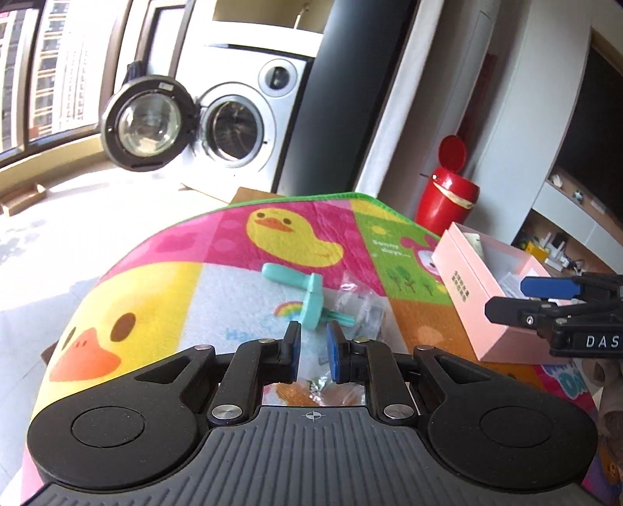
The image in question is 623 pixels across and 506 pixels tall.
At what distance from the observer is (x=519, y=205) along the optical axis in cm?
145.0

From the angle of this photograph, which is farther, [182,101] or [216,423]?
[182,101]

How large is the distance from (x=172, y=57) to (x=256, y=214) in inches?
63.07

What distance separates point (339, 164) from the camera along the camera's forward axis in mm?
1268

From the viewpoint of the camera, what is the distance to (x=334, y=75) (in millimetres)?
1075

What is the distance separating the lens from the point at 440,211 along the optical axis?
1234 mm

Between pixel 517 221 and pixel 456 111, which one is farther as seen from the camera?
pixel 517 221

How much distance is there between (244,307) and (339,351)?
5.66 inches

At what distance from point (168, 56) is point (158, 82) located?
432 mm

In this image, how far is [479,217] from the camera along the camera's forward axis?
5.190ft

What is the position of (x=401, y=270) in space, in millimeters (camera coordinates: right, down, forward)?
(116, 18, 372)

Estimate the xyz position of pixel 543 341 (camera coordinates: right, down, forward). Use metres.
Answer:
(0.267, 0.098, 0.249)

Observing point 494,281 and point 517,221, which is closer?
point 494,281

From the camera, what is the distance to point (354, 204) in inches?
19.41

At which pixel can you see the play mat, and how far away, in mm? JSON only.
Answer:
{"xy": [218, 249], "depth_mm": 290}

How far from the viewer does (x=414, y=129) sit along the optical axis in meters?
1.306

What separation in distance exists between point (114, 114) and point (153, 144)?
336mm

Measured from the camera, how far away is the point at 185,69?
1.268 meters
